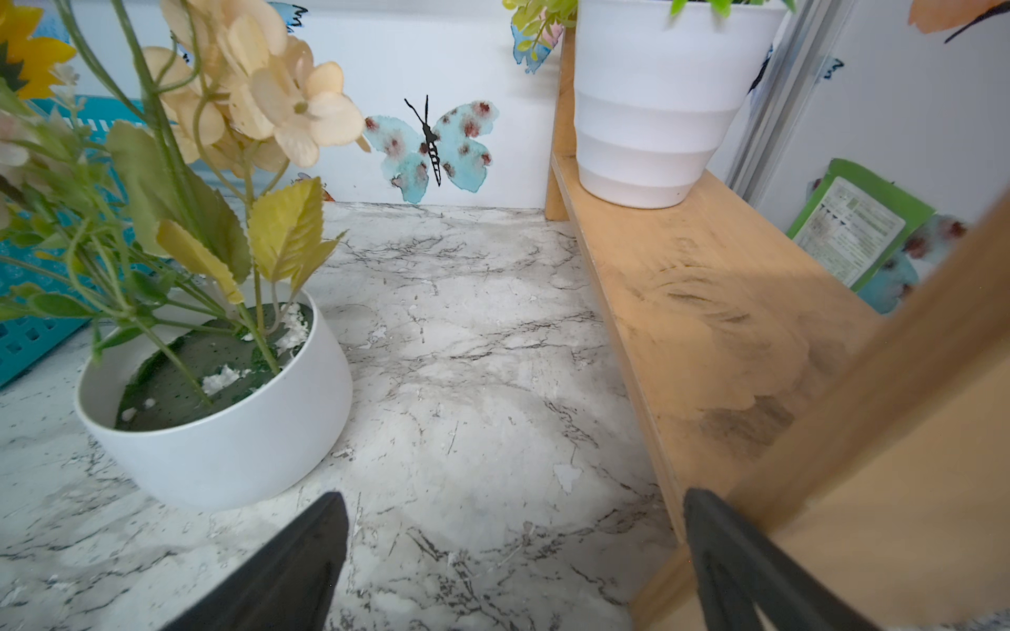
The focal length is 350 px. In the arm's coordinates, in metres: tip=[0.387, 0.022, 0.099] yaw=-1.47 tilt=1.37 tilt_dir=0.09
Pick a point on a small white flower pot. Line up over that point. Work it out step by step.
Small white flower pot: pixel (219, 436)
Spot straight below the gripper: (497, 617)
Gap right in the image ≈ -0.118 m
Gap up in the image ≈ 0.040 m
Image right, in the arm's axes = (cos(yaw), sin(yaw)) = (cos(-1.47), sin(-1.47)) = (0.101, -0.995)
Image up, in the arm's axes = (-sin(yaw), cos(yaw)) = (0.995, 0.101)
Move = gap right × image right + gap up × image up = -0.118 × (0.101, -0.995) + 0.040 × (0.995, 0.101) = (0.028, 0.121) m
New position = tip + move = (0.387, 0.022) + (0.028, 0.121) = (0.415, 0.143) m
Length of the move = √(0.028² + 0.121²) = 0.124 m
Lined up already (within 0.02 m)? 0.124 ≥ 0.02, so no
